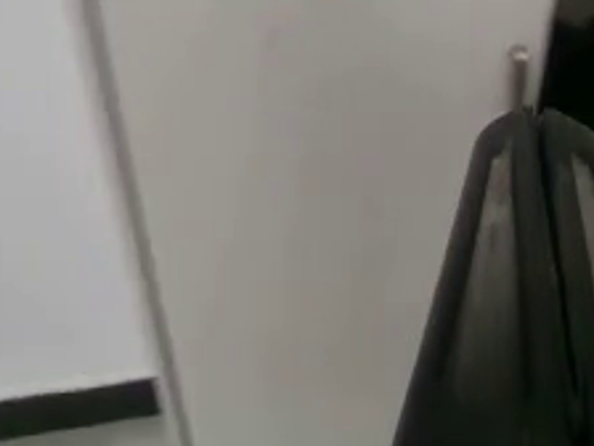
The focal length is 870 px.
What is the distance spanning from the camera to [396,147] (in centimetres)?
55.4

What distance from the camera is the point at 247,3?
1.529ft

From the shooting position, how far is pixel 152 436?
117.7cm

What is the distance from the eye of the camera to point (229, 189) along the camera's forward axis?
552 mm

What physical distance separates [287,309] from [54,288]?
0.46 metres

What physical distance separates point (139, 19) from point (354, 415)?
427mm

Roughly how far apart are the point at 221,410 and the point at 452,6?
38.3 cm

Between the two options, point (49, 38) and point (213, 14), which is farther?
point (49, 38)

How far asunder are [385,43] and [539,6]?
0.311 feet

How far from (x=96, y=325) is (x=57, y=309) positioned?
0.05 meters

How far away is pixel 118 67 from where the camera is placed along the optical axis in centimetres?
48.0

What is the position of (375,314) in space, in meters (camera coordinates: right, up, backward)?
(0.062, -0.070, -0.671)

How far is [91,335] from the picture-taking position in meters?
1.09

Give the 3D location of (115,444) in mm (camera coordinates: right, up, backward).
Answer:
(-221, -278, -1179)

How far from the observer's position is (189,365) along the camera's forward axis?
665mm

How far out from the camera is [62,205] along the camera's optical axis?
950 millimetres

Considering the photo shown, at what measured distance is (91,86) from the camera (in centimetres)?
47.1

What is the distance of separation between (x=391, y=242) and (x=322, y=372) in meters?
0.15

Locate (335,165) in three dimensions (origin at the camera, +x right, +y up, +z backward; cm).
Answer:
(2.6, 3.6, -55.6)
